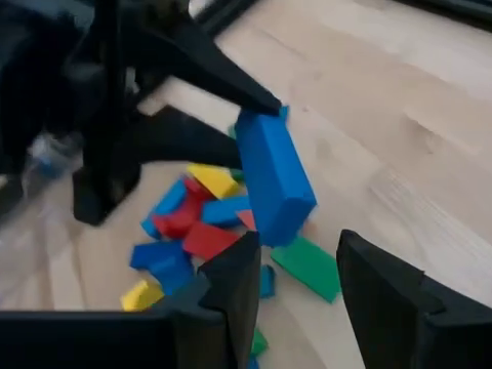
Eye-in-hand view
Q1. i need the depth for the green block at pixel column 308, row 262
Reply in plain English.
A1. Measured from the camera, the green block at pixel column 308, row 262 is 258 millimeters away.

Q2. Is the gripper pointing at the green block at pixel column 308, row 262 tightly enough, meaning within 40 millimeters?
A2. no

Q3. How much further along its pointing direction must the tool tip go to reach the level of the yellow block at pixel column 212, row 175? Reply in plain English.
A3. Looking down the gripper's axis, the fingertips are behind the yellow block at pixel column 212, row 175 by 235 millimeters.

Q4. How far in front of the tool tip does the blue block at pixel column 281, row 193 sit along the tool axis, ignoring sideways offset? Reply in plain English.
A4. The forward distance from the fingertips along the gripper's pointing direction to the blue block at pixel column 281, row 193 is 27 millimeters.

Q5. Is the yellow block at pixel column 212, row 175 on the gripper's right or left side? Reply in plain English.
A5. To grasp the yellow block at pixel column 212, row 175, the jaws have to slide left.

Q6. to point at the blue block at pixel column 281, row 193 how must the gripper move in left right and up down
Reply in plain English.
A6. The planar move that aligns the end effector with the blue block at pixel column 281, row 193 is 8 millimeters left and 7 millimeters up.

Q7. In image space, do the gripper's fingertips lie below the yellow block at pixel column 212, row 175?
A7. Yes.

